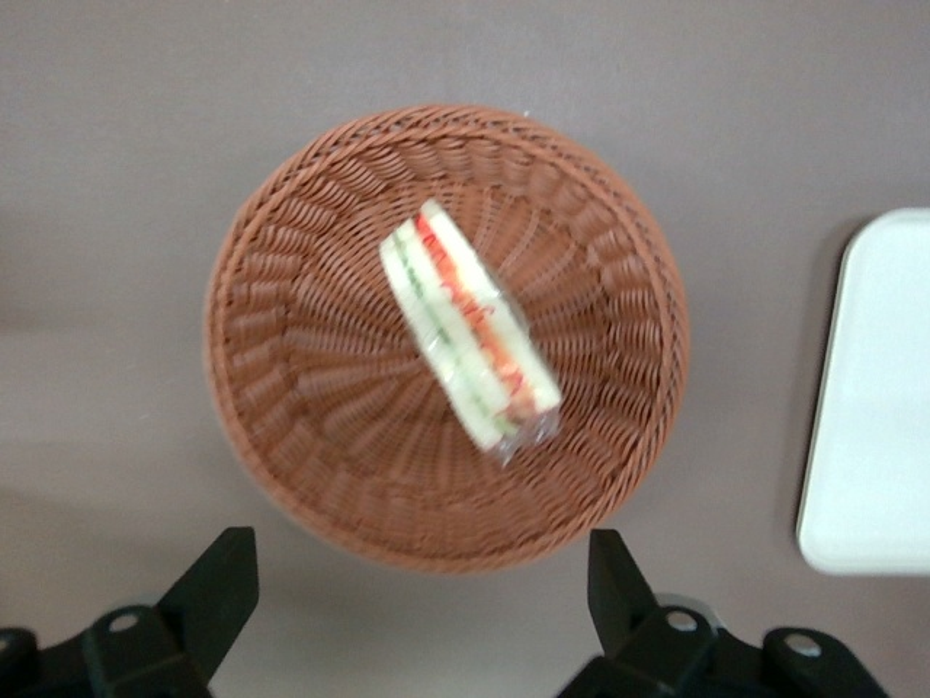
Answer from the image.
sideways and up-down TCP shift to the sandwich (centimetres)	right 1.3, up 4.5
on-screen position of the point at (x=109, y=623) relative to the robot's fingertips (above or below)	below
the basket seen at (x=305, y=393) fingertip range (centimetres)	25.4
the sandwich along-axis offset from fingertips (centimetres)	13.7
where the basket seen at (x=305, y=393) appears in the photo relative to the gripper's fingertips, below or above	above
